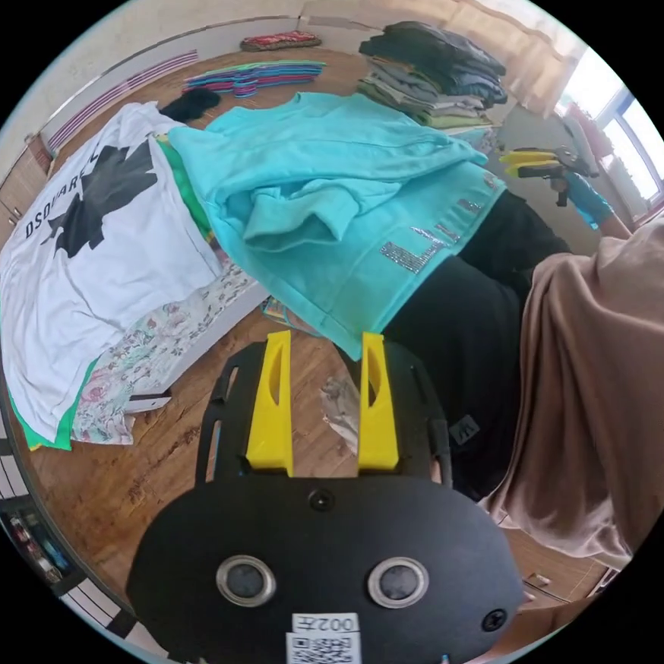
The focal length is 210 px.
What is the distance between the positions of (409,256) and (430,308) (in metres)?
0.06

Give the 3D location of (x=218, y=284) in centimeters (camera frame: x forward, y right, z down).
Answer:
(40.5, -23.6, -9.9)

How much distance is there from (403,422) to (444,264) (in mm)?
187

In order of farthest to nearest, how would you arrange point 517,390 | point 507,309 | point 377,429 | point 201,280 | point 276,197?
point 201,280 → point 276,197 → point 507,309 → point 517,390 → point 377,429

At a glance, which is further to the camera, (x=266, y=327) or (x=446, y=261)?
(x=266, y=327)

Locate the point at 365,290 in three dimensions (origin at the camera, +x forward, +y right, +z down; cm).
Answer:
(19.6, 3.2, -3.9)

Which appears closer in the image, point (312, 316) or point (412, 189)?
point (312, 316)

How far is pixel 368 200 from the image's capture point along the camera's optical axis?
0.755ft

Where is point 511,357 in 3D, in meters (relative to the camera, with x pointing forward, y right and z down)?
(0.159, 0.168, 0.024)

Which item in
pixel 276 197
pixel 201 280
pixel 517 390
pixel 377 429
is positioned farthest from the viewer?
pixel 201 280

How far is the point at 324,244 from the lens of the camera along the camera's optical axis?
21.4cm

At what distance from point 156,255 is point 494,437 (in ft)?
1.38

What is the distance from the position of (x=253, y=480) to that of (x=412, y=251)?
8.59 inches

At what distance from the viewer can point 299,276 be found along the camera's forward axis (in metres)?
0.22

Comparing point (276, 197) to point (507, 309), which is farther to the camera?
point (276, 197)

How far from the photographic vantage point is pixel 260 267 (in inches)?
9.26

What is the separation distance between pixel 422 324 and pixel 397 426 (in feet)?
0.44

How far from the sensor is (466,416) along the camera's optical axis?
0.521ft

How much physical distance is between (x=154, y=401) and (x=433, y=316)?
0.88 metres

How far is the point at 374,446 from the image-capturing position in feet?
0.21

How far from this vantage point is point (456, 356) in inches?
6.67

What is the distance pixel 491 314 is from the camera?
0.18 m

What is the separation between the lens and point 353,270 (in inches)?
8.00
